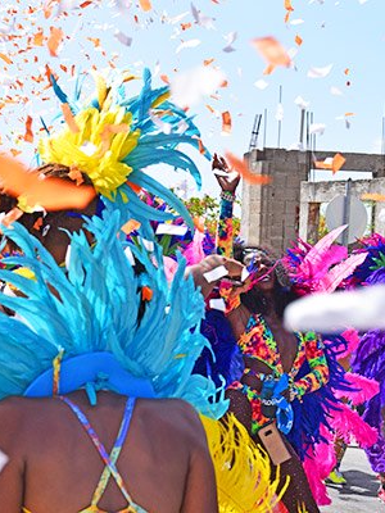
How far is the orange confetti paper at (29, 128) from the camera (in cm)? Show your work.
Edges: (28, 115), (28, 142)
Physical size ~ 9.6 cm
Apparent size = 142 - 115 = 27 px
Focal length ~ 1160 px
Depth = focal length * physical size / apparent size = 1160 * 9.6 / 27 = 412.4 cm
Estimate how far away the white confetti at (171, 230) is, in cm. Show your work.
Edges: (156, 228), (188, 230)
Physical size ~ 12.8 cm
Apparent size = sqrt((188 - 156)**2 + (230 - 228)**2) = 32 px
Depth = focal length * physical size / apparent size = 1160 * 12.8 / 32 = 464.0 cm
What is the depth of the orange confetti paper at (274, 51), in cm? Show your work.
Edges: (261, 36), (285, 67)
Physical size ~ 12.0 cm
Apparent size = sqrt((285 - 261)**2 + (67 - 36)**2) = 39 px
Depth = focal length * physical size / apparent size = 1160 * 12.0 / 39 = 356.9 cm
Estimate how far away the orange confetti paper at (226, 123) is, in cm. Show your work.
Edges: (226, 110), (227, 133)
Physical size ~ 8.1 cm
Apparent size = sqrt((227 - 226)**2 + (133 - 110)**2) = 23 px
Depth = focal length * physical size / apparent size = 1160 * 8.1 / 23 = 408.5 cm
